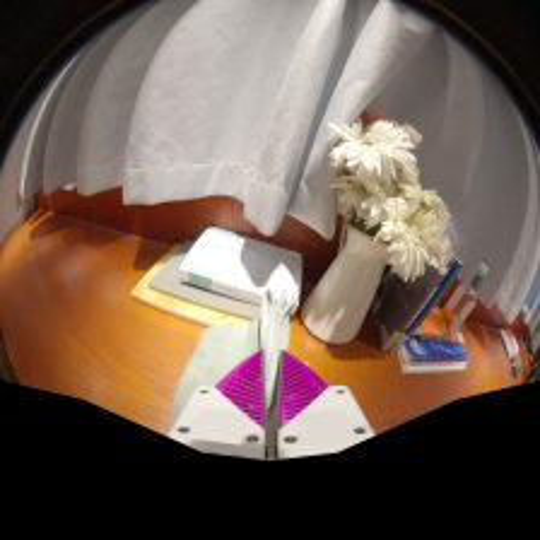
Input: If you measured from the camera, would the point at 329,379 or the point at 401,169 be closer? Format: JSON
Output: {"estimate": "point at 401,169"}
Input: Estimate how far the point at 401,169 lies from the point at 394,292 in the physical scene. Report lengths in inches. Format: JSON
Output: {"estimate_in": 11.1}
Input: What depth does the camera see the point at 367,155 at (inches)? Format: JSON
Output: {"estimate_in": 7.3}
